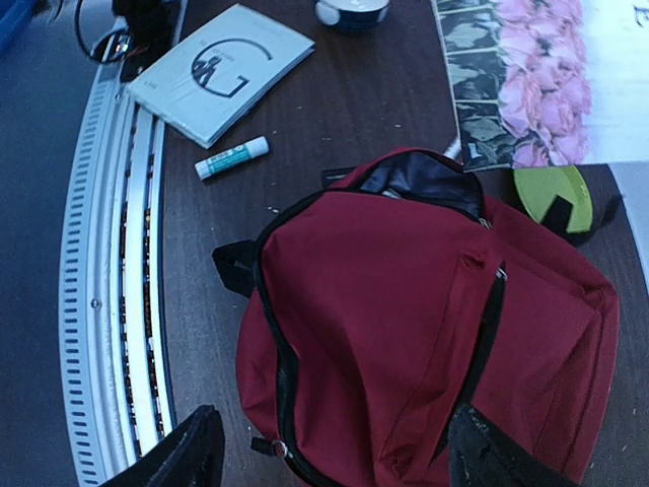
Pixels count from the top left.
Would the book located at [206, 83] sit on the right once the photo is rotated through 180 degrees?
Yes

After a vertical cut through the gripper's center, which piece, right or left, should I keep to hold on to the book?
Left

